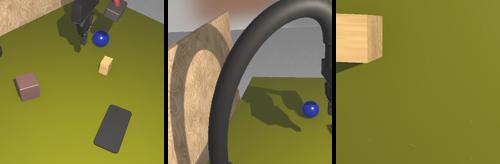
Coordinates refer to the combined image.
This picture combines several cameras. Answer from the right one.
What's the depth to the block at <339, 37>? Answer in a sentence.
The block at <339, 37> lies at roughly 0.227 metres from the camera.

Who is nearer to the camera, pixel <376, 162> or pixel <360, 15>? Answer in a sentence.
Measured from the camera, the closer of pixel <376, 162> and pixel <360, 15> is pixel <360, 15>.

Report the depth value at pixel <482, 0>. Answer in a sentence.
Pixel <482, 0> lies at roughly 0.257 metres from the camera.

Checking: how far is pixel <420, 29> from my camera right now? Answer in a sentence.
The camera is separated from pixel <420, 29> by 0.266 metres.

Give me the range from the camera to pixel <446, 70>. Answer in a sentence.
Looking through the camera, pixel <446, 70> is about 0.269 metres away.

